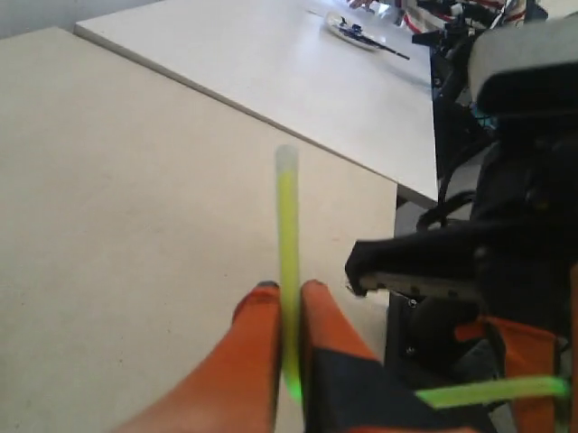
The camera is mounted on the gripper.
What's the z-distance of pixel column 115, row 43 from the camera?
76.1 cm
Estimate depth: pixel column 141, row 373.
34.4 cm
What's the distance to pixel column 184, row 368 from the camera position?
35.9 cm
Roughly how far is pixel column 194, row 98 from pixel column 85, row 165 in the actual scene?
26.0 cm
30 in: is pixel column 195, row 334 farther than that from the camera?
nope
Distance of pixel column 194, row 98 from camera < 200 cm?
yep
